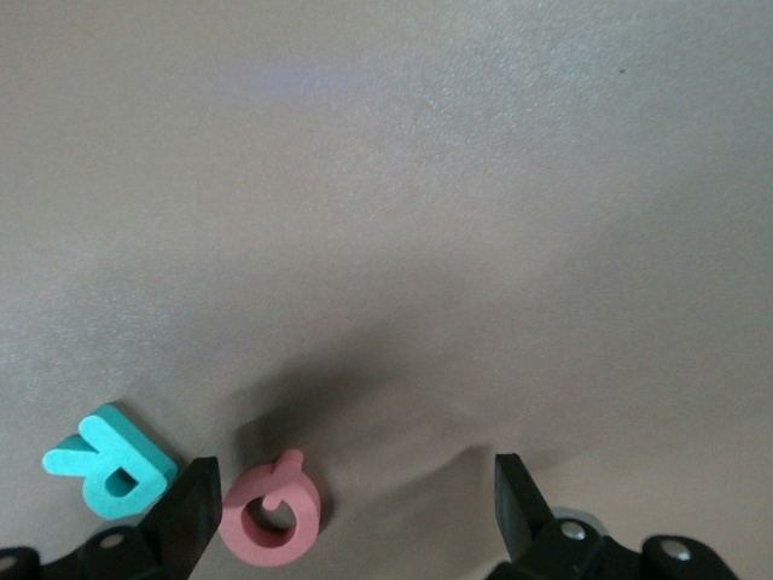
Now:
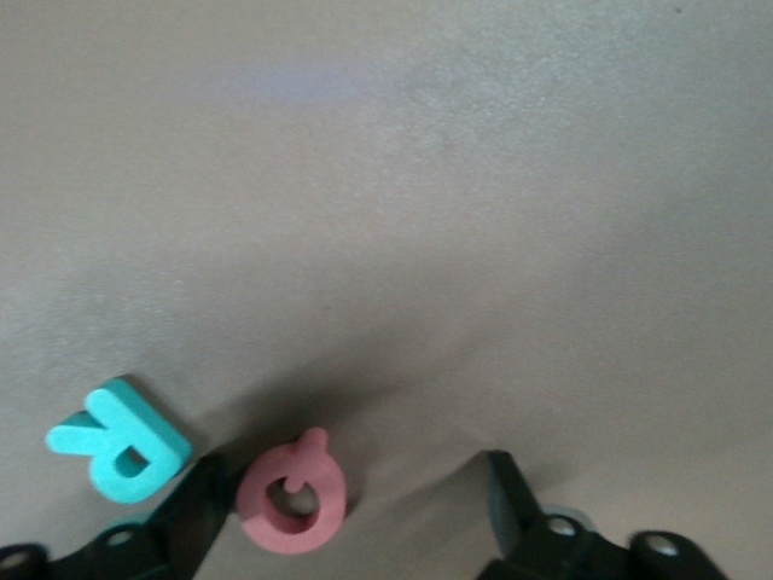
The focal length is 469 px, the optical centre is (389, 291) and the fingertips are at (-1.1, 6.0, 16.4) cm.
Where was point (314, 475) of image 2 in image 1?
[290, 494]
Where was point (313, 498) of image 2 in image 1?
[290, 514]
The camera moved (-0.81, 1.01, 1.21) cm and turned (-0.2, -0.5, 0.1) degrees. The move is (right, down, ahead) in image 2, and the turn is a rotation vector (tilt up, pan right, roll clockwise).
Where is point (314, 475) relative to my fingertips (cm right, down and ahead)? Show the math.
In image 1: (290, 494)
Lens distortion: small
Corrected for the turn = (290, 494) rotated by (0.2, 0.5, -0.1) degrees = (295, 492)
Disparity in x = 295 - 314 = -19 px
Pixels from centre = 295 - 389 = -94 px
Depth = (focal length · move right - pixels from centre · move ahead) / disparity = (469 · (-0.81) - (-94) · 1.21) / (-19) = (-379.89 - (-113.74)) / (-19) = -266.15 / (-19) = 14.0 cm
Right of the camera = (x - centre x) · depth / focal length = (314 - 389) · 14.0 / 469 = -2.2 cm
Down from the camera = (y - centre y) · depth / focal length = (475 - 291) · 14.0 / 469 = 5.5 cm
Offset = (right, down, depth) - fingertips = (-2.2, 5.5, 14.0) - (-1.1, 6.0, 16.4) = (-1.1, -0.5, -2.4) cm
Between the fingers? yes
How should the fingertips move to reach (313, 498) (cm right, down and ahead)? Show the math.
In image 1: (290, 514)
Lens distortion: small
Corrected for the turn = (290, 514) rotated by (0.2, 0.5, -0.1) degrees = (295, 512)
Disparity in x = 295 - 313 = -18 px
Pixels from centre = 295 - 389 = -94 px
Depth = (focal length · move right - pixels from centre · move ahead) / disparity = (469 · (-0.81) - (-94) · 1.21) / (-18) = (-379.89 - (-113.74)) / (-18) = -266.15 / (-18) = 14.8 cm
Right of the camera = (x - centre x) · depth / focal length = (313 - 389) · 14.8 / 469 = -2.4 cm
Down from the camera = (y - centre y) · depth / focal length = (498 - 291) · 14.8 / 469 = 6.5 cm
Offset = (right, down, depth) - fingertips = (-2.4, 6.5, 14.8) - (-1.1, 6.0, 16.4) = (-1.3, 0.5, -1.6) cm
Between the fingers? yes
